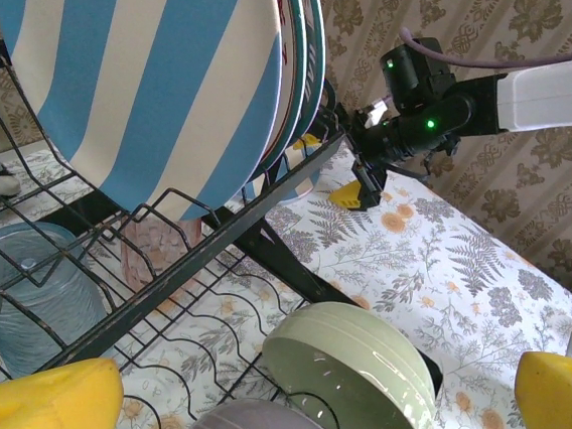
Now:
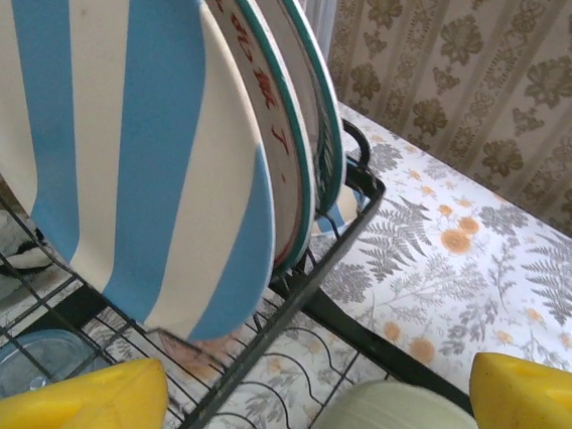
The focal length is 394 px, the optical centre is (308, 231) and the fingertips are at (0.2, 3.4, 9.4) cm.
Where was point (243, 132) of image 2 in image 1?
[266, 25]
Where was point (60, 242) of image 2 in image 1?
[63, 139]
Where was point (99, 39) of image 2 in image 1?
out of view
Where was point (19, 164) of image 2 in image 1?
[37, 67]
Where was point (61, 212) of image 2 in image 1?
[71, 112]
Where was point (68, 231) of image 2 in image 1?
[74, 128]
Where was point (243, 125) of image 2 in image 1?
[268, 19]
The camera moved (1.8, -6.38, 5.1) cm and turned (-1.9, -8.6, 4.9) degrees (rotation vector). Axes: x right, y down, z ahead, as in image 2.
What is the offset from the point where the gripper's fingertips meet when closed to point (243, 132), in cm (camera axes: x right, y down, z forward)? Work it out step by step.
Same point in image 1: (266, 25)
Lens distortion: small
Corrected for the turn = (266, 25) rotated by (1.9, 8.6, -4.9) degrees = (307, 12)
Shift in y = 12 − 132 = -120 px
Pixels from centre = 12 − 231 = -219 px
Depth = (focal length × move down − pixels from centre × move ahead) / shift = (394 × (-6.38) − (-219) × 5.1) / (-120) = (-2513.72 − (-1116.9)) / (-120) = -1396.82 / (-120) = 11.6 cm
Right of the camera = (x − centre x) × depth / focal length = (243 − 308) × 11.6 / 394 = -1.9 cm
Down from the camera = (y − centre y) × depth / focal length = (132 − 231) × 11.6 / 394 = -2.9 cm
Offset = (right, down, depth) − fingertips = (-1.9, -2.9, 11.6) − (0.2, 3.4, 9.4) = (-2.1, -6.3, 2.2) cm
Between the fingers? no
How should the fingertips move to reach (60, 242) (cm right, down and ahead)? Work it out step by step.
Same point in image 1: (63, 139)
Lens distortion: small
Corrected for the turn = (63, 139) rotated by (1.9, 8.6, -4.9) degrees = (130, 150)
Shift in y = 150 − 242 = -92 px
Pixels from centre = 150 − 231 = -81 px
Depth = (focal length × move down − pixels from centre × move ahead) / shift = (394 × (-6.38) − (-81) × 5.1) / (-92) = (-2513.72 − (-413.1)) / (-92) = -2100.62 / (-92) = 22.8 cm
Right of the camera ≈ -14.5 cm
Down from the camera ≈ 0.6 cm
Offset = (right, down, depth) − fingertips = (-14.5, 0.6, 22.8) − (0.2, 3.4, 9.4) = (-14.7, -2.8, 13.4) cm
Between the fingers? no
